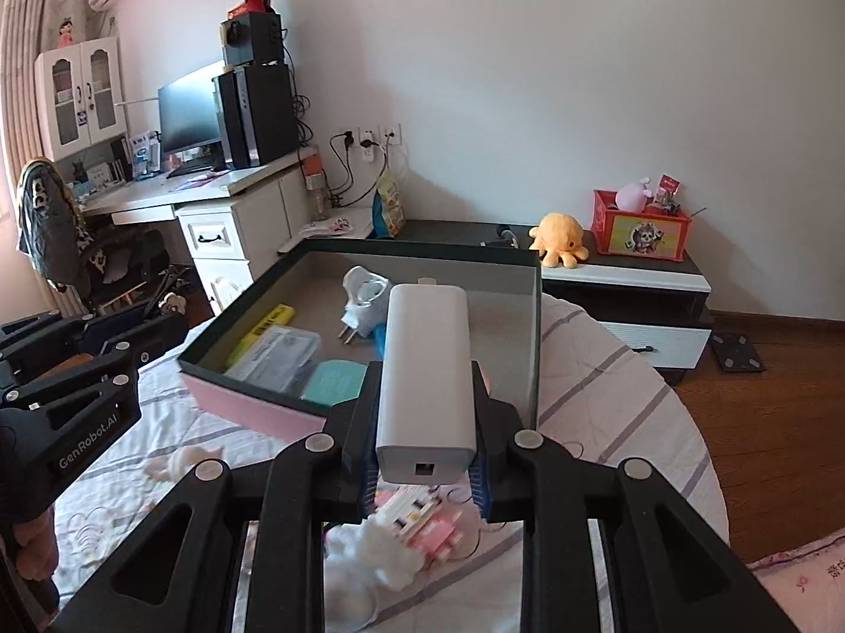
- will need to grip the white plug-in charger at pixel (x=425, y=418), how wide is it
A) 12 mm
B) 22 mm
- B)
